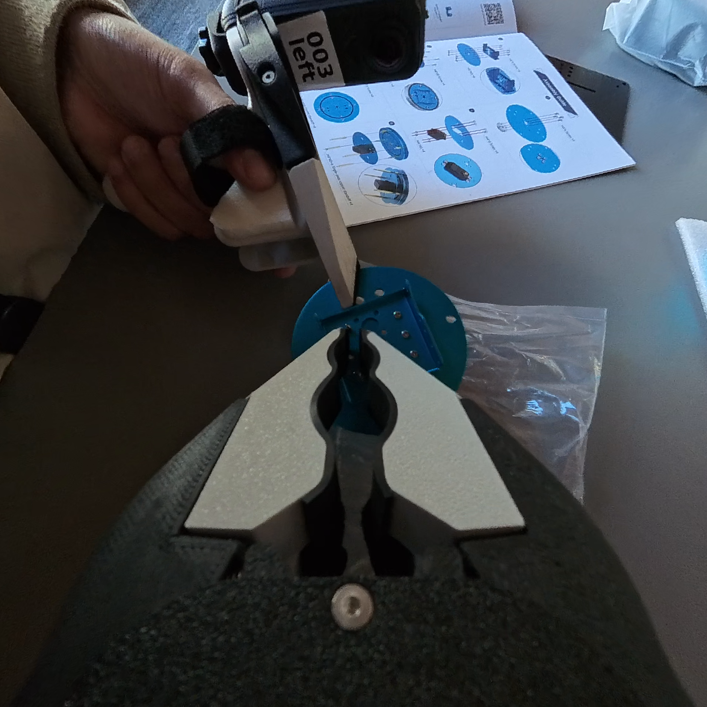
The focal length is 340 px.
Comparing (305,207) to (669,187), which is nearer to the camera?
(305,207)

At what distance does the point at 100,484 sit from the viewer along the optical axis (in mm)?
171

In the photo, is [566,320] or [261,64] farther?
[566,320]

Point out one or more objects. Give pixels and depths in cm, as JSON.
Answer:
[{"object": "round blue perforated metal disc", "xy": [446, 314], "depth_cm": 15.8}, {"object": "blue metal bracket", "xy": [406, 327], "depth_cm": 15.6}, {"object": "dark grey table", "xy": [526, 243], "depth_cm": 26.4}]

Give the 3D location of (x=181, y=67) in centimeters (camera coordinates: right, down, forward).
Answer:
(-7.9, -13.1, 16.7)

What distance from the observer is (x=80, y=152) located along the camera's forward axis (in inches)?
7.72

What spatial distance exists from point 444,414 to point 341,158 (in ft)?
0.87

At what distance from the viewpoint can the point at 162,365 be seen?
0.20 meters

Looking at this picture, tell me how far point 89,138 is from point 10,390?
0.14m

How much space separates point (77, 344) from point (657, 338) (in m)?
0.37

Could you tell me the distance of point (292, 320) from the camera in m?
0.22

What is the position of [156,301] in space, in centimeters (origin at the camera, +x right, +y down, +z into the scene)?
(-12.1, -3.1, 21.8)

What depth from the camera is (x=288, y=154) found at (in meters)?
0.15

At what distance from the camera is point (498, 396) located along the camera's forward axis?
0.20m

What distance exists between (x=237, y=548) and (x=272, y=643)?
19mm

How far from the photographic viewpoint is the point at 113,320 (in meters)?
0.21

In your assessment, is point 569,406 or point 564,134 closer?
point 569,406

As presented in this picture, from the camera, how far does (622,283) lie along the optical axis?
25.4cm
